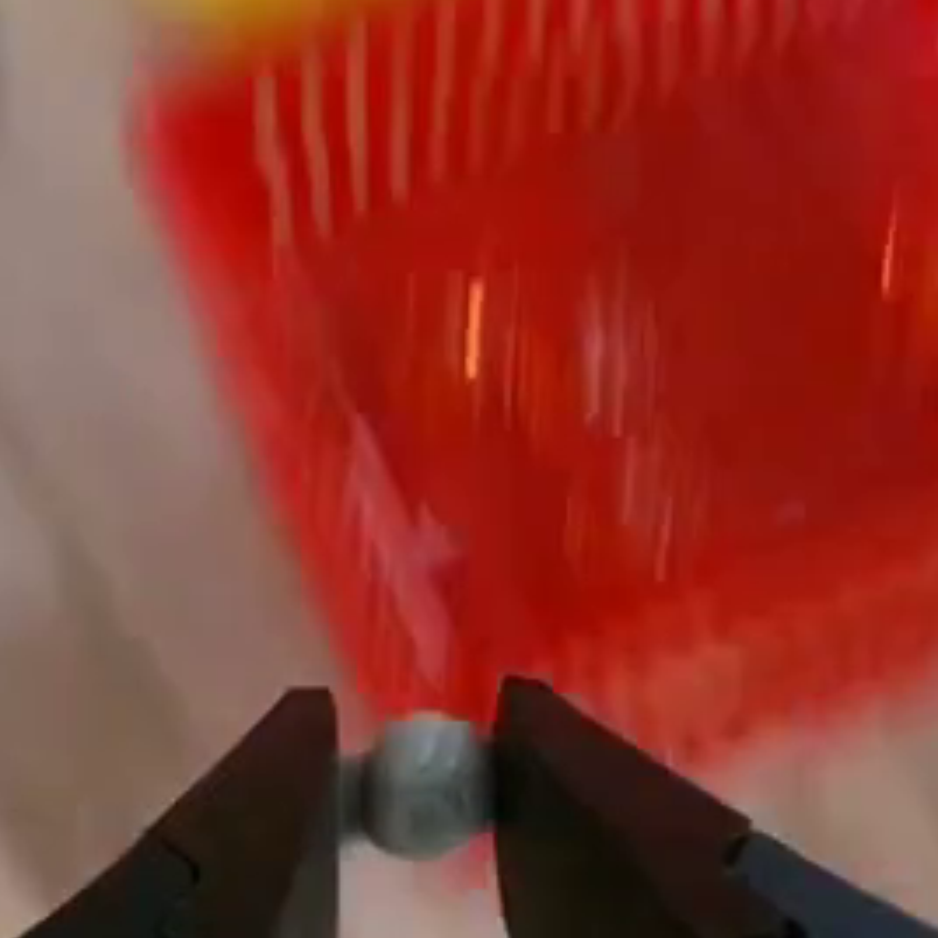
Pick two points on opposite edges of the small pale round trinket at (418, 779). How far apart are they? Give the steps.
True span: about 1.4 cm
Opposite edges: (418, 715), (418, 859)
Span in pixels = 859 - 715 = 144 px
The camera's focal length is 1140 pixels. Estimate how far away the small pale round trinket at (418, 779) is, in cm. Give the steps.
Depth = focal length * true span / span in pixels = 1140 * 1.4 / 144 = 11.1 cm
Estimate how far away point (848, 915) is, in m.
0.063
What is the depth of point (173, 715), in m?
0.206
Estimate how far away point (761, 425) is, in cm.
19.9
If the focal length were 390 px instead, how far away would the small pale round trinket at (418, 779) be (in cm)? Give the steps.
Depth = focal length * true span / span in pixels = 390 * 1.4 / 144 = 3.8 cm
